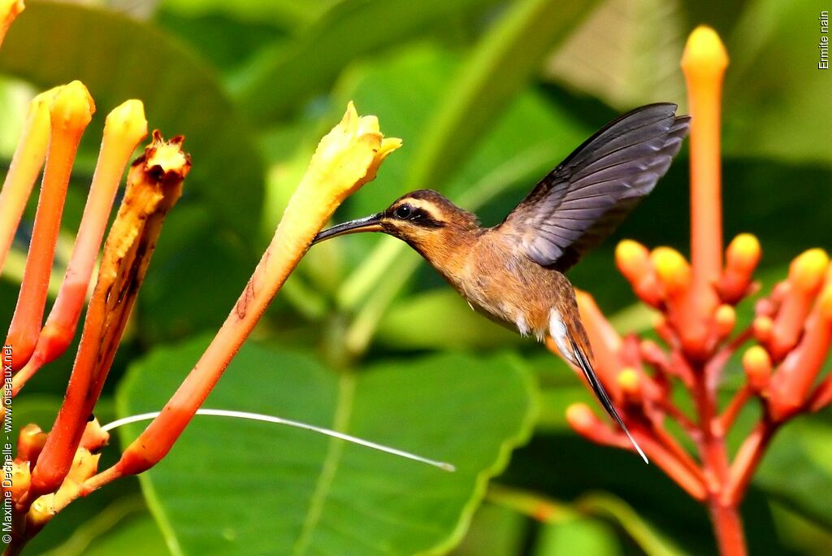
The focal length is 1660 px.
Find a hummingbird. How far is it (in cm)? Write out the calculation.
Location: (542, 233)
Edges: (452, 283), (688, 127)
Apparent size = √((688 − 452)² + (283 − 127)²) = 283 px
Real size ≈ 7.0 cm
Depth = focal length × real size / apparent size = 1660 × 7.0 / 283 = 41.1 cm
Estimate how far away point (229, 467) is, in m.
0.419
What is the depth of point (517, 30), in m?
0.486
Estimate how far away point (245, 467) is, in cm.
42.0
